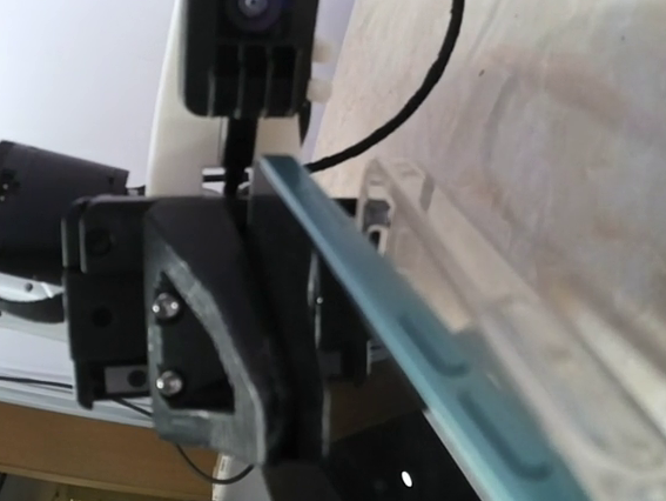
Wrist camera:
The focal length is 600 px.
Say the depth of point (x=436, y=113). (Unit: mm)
Maybe 348 mm.
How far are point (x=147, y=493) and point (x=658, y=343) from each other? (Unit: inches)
Estimated: 70.5 in.
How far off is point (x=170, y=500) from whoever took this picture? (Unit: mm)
1709 mm from the camera.
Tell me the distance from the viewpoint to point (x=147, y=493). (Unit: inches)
Around 65.7 in.
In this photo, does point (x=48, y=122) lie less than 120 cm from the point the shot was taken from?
yes
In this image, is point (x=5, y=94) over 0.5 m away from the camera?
yes
